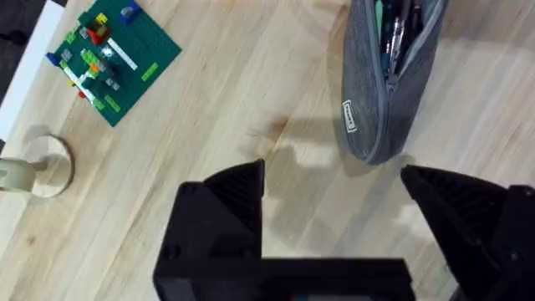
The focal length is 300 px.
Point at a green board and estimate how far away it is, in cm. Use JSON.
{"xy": [115, 86], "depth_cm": 44.0}
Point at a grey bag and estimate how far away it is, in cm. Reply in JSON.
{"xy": [379, 108], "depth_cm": 30.8}
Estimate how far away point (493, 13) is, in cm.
37.0
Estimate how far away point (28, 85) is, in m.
0.529
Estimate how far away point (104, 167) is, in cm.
47.8
